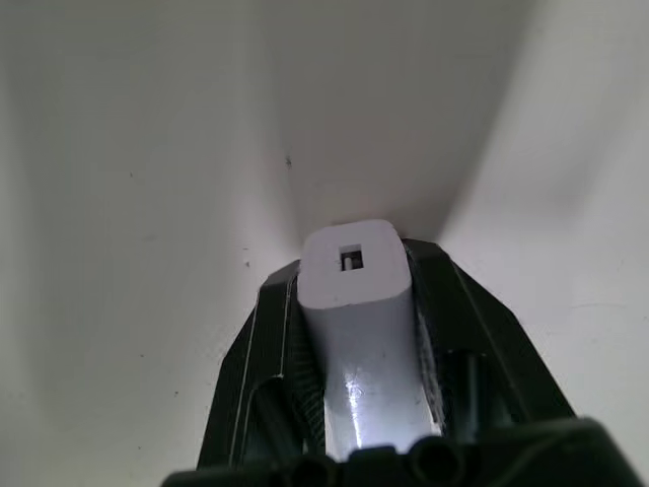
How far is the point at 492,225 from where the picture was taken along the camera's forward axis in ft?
0.304

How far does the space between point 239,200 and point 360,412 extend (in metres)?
0.055

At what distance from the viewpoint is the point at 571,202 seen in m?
0.088

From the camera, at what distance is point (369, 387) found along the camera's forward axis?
0.262 ft

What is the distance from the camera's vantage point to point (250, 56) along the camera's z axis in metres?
0.080

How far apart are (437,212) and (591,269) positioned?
0.041 meters

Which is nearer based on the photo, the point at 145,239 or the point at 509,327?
the point at 509,327

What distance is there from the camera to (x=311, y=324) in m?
0.075

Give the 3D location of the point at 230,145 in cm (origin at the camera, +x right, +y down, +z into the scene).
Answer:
(-2.0, -2.2, 9.0)

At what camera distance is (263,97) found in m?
0.084

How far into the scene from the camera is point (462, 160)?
0.284 feet

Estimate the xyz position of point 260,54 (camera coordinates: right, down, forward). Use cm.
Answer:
(-1.2, -3.8, 8.0)

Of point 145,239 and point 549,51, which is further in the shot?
point 145,239

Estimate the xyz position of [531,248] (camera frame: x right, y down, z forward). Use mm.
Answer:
(50, 1, 95)

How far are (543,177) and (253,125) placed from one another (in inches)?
2.52

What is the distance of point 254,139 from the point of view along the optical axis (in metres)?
0.089

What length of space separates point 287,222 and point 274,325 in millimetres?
35

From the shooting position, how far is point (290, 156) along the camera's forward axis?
0.296 ft

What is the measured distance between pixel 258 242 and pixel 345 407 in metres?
0.044

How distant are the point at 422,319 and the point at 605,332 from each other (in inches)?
2.71
